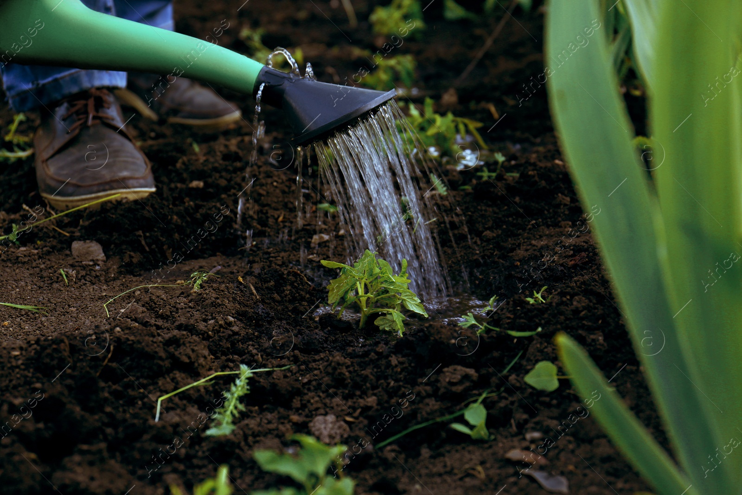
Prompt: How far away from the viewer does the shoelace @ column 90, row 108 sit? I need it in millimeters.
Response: 864 millimeters.

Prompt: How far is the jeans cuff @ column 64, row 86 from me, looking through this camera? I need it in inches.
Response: 33.3 inches.

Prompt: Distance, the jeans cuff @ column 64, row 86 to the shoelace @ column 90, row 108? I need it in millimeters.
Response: 33 millimeters.

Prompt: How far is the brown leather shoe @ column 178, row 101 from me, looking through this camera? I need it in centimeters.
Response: 101.8 centimeters.

